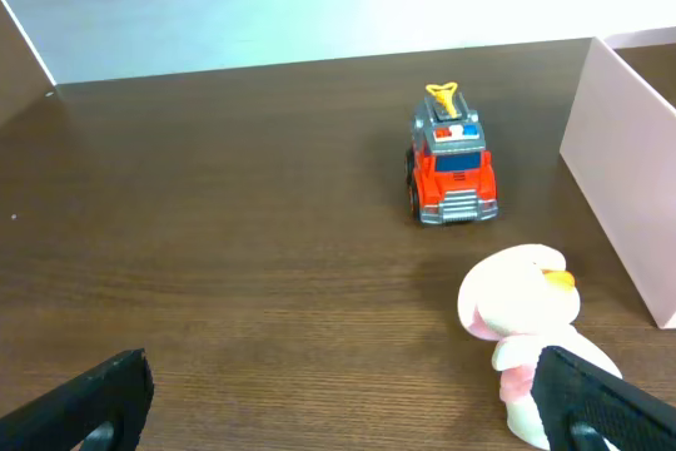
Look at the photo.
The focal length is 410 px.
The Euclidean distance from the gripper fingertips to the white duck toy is 149 mm.
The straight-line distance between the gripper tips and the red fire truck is 223 mm.
